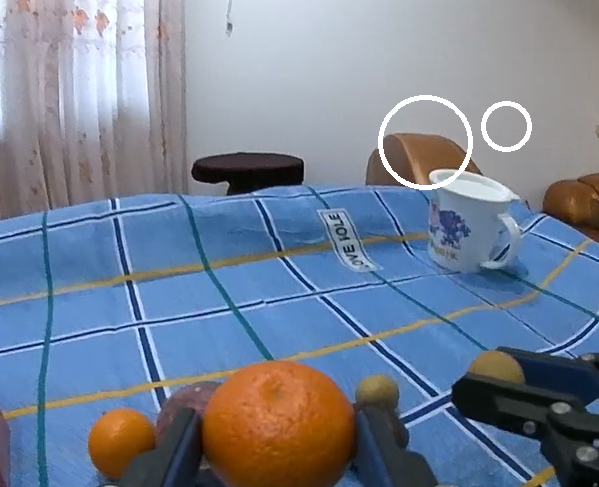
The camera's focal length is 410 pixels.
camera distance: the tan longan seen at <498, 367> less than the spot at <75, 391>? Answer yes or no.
Yes
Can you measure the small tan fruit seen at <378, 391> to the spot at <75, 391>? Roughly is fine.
19 cm
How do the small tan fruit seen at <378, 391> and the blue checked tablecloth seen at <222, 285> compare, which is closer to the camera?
The small tan fruit
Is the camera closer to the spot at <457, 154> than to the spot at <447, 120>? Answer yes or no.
Yes
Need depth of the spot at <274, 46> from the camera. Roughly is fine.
234 cm
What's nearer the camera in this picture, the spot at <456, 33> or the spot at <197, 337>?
The spot at <197, 337>
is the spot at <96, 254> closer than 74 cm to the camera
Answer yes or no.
Yes
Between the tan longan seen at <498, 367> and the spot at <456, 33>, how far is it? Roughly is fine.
264 cm
